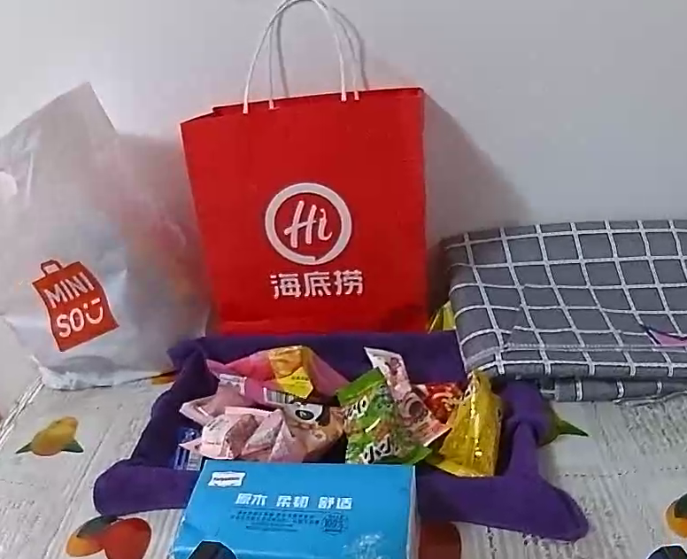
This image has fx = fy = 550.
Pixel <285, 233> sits 53.5 centimeters from the camera.
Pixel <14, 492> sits 44.1 centimeters from the camera.
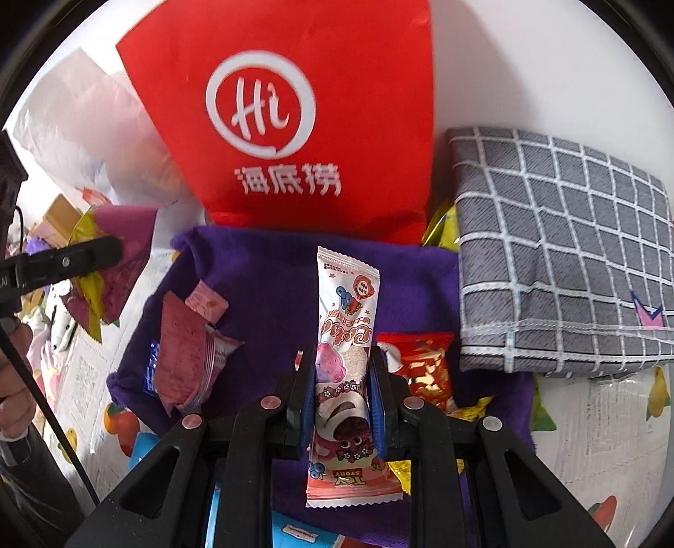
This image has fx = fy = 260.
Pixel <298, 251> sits 23.3 centimeters from the camera.
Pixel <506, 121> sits 18.4 centimeters from the camera.
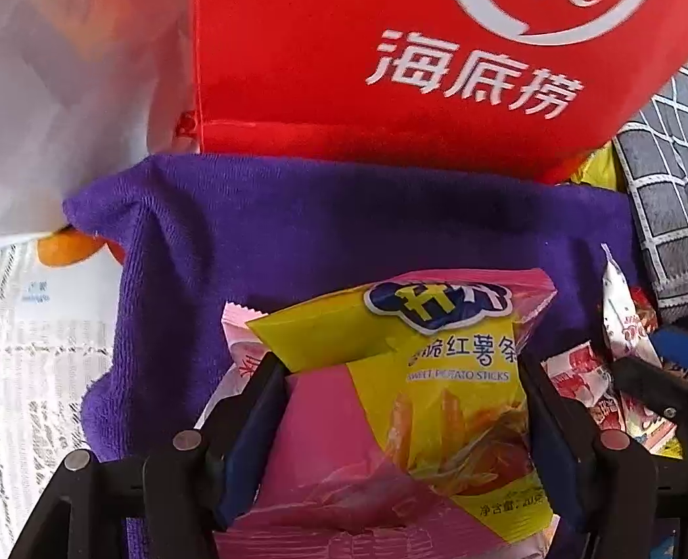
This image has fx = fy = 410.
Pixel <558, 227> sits 21.6 centimeters from the camera.
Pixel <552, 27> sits 11.3 centimeters from the camera.
